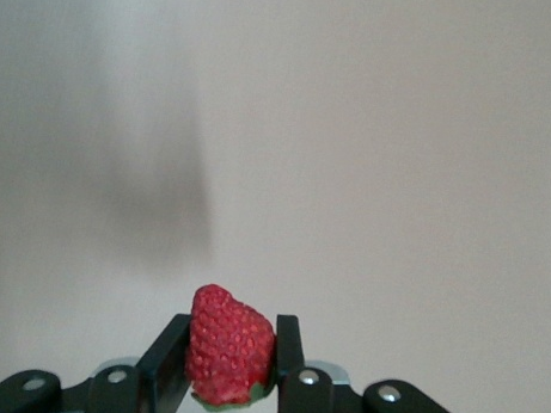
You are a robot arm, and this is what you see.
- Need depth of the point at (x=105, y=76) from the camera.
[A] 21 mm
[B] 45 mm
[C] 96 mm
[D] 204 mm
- D
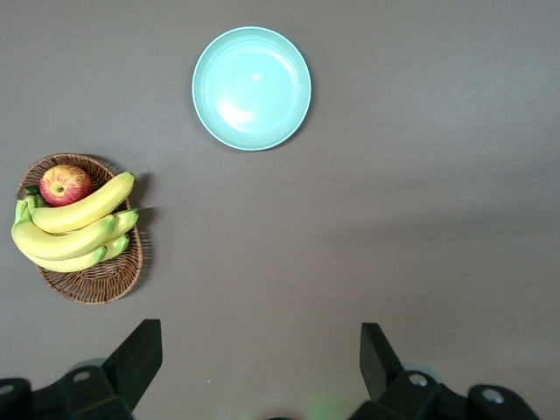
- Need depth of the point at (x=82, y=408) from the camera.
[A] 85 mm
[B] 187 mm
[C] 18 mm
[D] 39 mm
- A
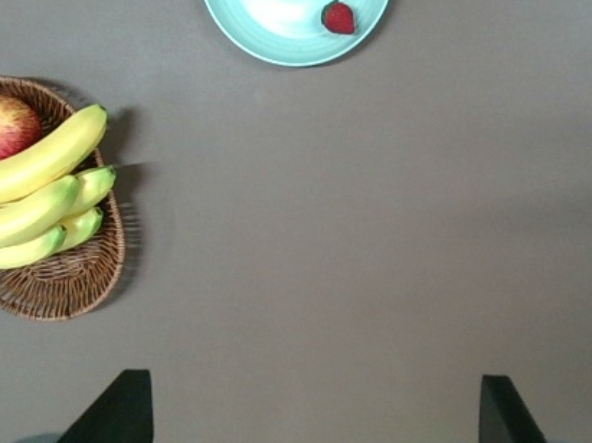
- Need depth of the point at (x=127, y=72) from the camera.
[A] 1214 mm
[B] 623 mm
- B
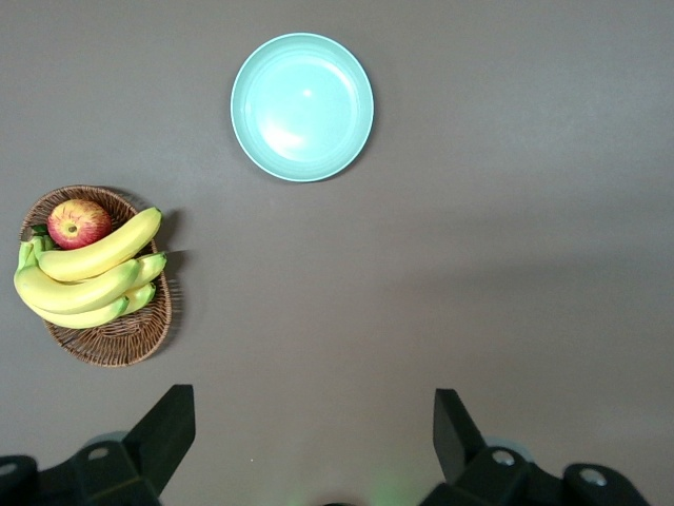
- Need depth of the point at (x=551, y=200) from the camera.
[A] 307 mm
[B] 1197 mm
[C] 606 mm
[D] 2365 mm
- C
